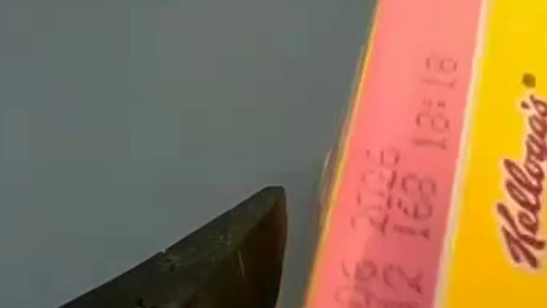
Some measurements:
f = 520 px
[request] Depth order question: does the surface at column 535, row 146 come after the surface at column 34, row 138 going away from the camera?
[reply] No
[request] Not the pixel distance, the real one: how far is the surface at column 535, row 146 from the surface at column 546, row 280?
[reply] The estimated distance from the surface at column 546, row 280 to the surface at column 535, row 146 is 1.6 centimeters.
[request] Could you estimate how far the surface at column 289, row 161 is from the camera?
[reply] By my estimate, the surface at column 289, row 161 is 18.8 centimeters from the camera.
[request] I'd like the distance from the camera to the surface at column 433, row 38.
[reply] Seen from the camera, the surface at column 433, row 38 lies at a depth of 6.2 centimeters.
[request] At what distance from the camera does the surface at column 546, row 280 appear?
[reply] The image puts the surface at column 546, row 280 at a depth of 5.4 centimeters.
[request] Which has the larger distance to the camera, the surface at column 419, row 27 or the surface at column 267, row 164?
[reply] For the surface at column 419, row 27 versus the surface at column 267, row 164, the deeper object is the surface at column 267, row 164.
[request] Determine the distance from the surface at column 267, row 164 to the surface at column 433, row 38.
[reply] The actual distance between the surface at column 267, row 164 and the surface at column 433, row 38 is close to 12.8 centimeters.
